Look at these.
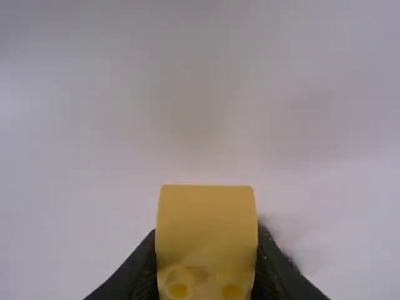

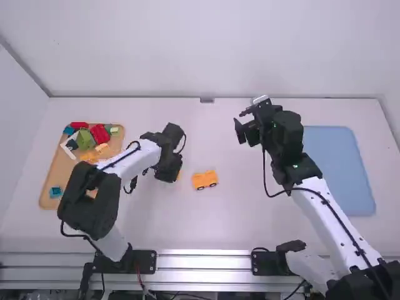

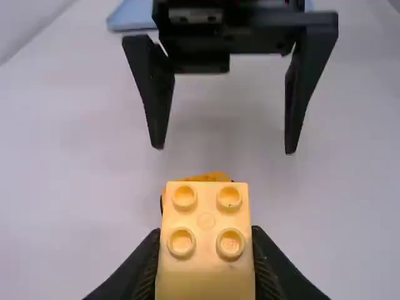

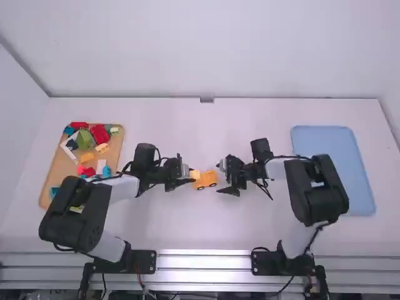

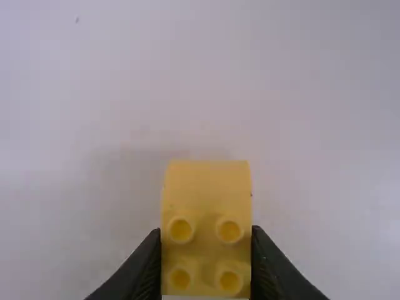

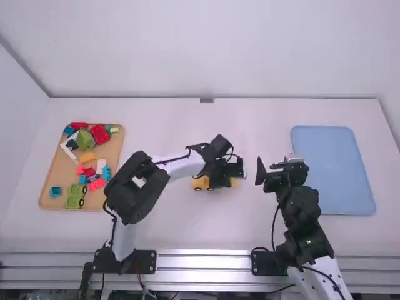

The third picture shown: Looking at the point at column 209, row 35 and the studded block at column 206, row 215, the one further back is the point at column 209, row 35.
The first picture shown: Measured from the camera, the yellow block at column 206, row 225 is 0.078 metres away.
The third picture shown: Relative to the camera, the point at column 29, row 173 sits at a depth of 0.260 metres.
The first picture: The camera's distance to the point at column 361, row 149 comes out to 0.150 metres.
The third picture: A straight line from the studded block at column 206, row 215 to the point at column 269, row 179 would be 0.146 metres long.
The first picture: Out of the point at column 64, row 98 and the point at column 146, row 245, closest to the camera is the point at column 146, row 245.
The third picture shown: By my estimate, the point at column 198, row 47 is 0.193 metres from the camera.
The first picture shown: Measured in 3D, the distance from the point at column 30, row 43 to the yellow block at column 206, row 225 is 0.114 metres.
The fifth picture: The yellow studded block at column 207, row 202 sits 0.084 metres from the camera.
